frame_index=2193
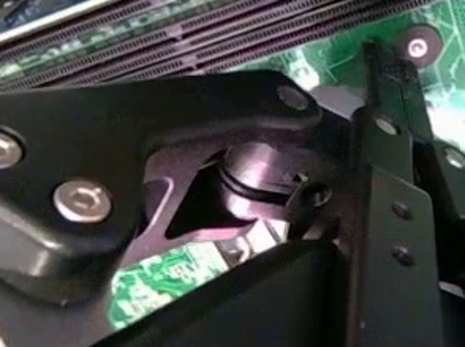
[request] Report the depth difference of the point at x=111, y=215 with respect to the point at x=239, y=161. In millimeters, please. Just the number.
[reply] -35
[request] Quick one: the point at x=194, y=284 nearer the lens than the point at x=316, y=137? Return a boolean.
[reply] false
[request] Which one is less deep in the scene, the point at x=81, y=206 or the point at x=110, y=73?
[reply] point at x=81, y=206
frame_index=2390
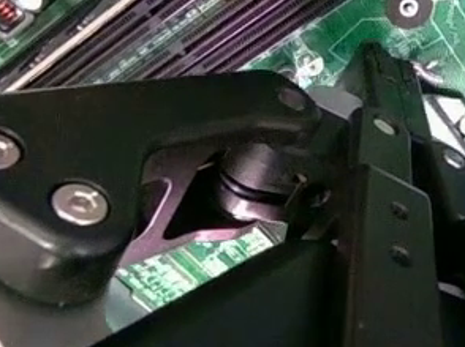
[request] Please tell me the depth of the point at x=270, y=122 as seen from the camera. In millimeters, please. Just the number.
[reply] 107
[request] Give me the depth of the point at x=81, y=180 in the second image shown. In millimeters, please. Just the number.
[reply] 79
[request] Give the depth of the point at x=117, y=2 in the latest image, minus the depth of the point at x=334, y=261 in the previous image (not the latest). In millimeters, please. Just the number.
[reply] 39
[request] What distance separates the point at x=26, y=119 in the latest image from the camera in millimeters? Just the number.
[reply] 83
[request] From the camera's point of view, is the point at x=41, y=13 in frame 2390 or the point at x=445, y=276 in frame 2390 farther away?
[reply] point at x=41, y=13 in frame 2390
